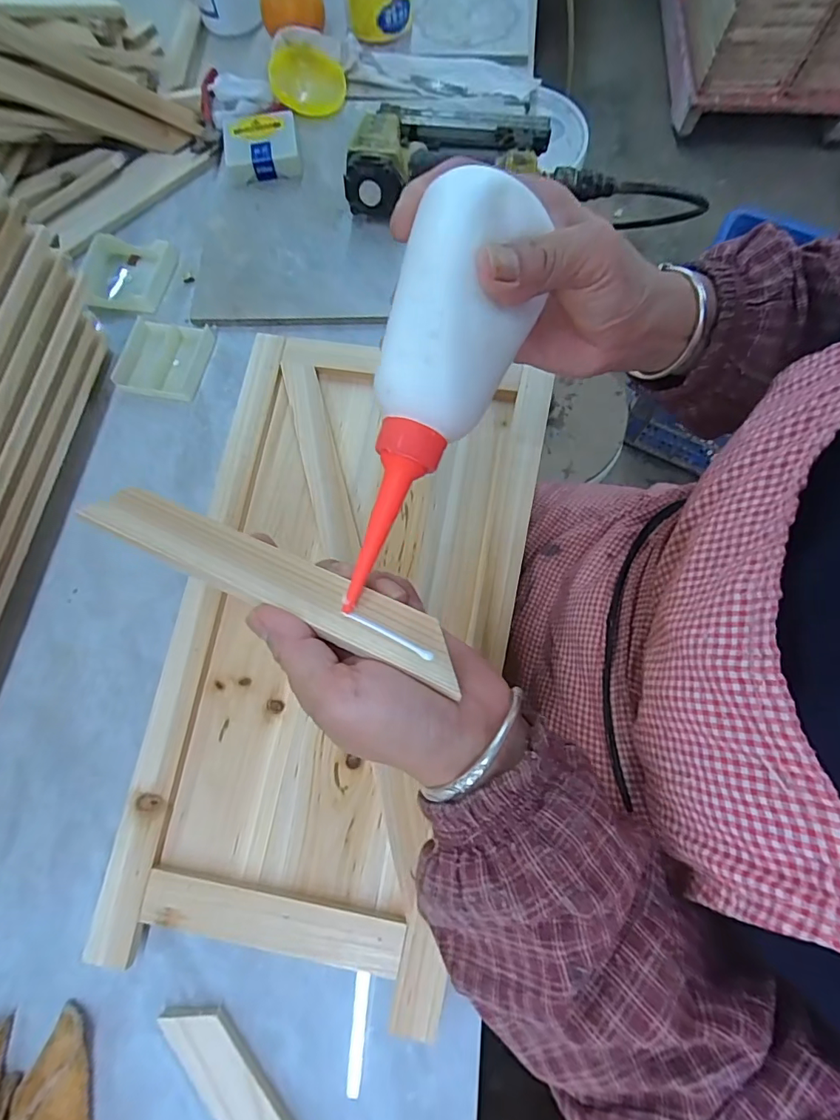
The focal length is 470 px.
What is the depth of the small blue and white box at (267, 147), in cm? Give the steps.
Edges: (222, 146), (298, 146)
Actual size ~ 7.8 cm
Size in pixels = 298 - 222 = 76 px
Distance from the camera = focal length * actual size / size in pixels = 470 * 7.8 / 76 = 48.2 cm
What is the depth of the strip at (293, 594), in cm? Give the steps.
Edges: (80, 509), (458, 681)
Actual size ~ 18.6 cm
Size in pixels = sqrt((458 - 80)**2 + (681 - 509)**2) = 415 px
Distance from the camera = focal length * actual size / size in pixels = 470 * 18.6 / 415 = 21.1 cm
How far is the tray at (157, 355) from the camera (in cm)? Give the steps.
Edges: (120, 353), (207, 366)
Actual size ~ 7.8 cm
Size in pixels = sqrt((207 - 120)**2 + (366 - 353)**2) = 88 px
Distance from the camera = focal length * actual size / size in pixels = 470 * 7.8 / 88 = 41.7 cm
